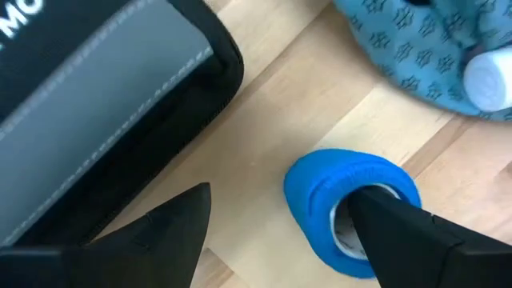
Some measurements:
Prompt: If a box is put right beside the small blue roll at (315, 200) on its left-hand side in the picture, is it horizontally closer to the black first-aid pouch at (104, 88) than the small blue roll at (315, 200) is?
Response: Yes

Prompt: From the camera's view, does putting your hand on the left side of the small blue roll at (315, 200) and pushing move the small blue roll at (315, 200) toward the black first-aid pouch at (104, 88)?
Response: No

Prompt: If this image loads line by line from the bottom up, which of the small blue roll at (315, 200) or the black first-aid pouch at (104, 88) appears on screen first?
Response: The small blue roll

